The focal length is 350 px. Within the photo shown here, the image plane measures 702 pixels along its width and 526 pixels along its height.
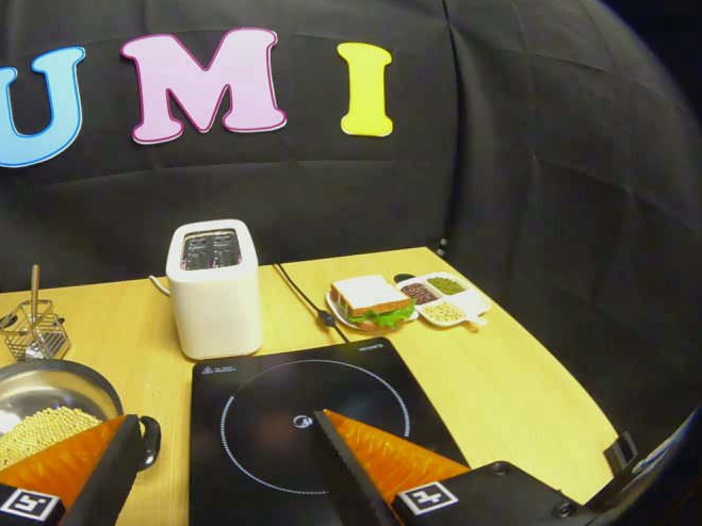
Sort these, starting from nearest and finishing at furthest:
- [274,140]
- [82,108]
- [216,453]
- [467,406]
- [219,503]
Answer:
[219,503], [216,453], [467,406], [82,108], [274,140]

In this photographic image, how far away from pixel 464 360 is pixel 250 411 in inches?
12.97

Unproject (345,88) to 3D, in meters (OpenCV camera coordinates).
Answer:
(0.026, -0.479, 0.752)

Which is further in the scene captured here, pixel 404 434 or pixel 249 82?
pixel 249 82

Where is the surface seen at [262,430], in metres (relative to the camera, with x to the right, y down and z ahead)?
(-0.075, 0.191, 0.299)

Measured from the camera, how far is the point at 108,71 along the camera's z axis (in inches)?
18.57

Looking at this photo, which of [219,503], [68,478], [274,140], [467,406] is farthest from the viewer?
[274,140]

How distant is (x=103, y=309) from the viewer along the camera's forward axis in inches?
20.42

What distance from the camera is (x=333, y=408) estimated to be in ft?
1.120

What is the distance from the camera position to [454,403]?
0.407 m

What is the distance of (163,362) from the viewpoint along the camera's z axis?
16.56 inches

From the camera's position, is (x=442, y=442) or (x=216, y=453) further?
(x=442, y=442)

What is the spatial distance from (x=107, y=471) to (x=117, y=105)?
0.752m

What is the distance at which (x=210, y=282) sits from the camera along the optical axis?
15.48 inches

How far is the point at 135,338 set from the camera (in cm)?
46.0

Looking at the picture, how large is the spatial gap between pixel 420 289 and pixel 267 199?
1.384 ft

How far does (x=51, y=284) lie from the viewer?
602 millimetres

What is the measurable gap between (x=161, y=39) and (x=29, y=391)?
785mm

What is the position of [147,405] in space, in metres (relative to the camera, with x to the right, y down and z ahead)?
(-0.241, 0.210, 0.341)

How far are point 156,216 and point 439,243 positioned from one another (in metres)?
0.873

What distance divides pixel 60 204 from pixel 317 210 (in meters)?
0.633

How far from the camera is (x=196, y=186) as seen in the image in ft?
2.270

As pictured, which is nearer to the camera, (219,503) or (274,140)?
(219,503)
